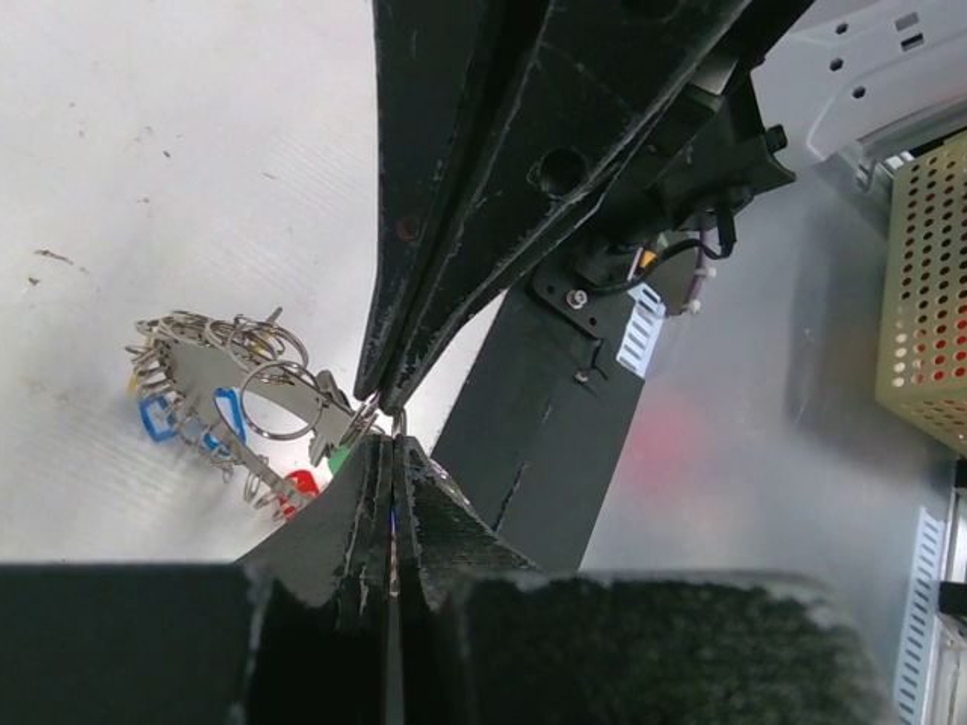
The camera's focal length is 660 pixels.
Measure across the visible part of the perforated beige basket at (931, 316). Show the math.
Real size ≈ 28.4 cm
Opposite edges: (931, 152), (957, 450)
Apparent size = √((957 − 931)² + (450 − 152)²) = 299 px
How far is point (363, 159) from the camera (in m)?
0.415
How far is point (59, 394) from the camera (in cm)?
32.1
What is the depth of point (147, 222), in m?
0.353
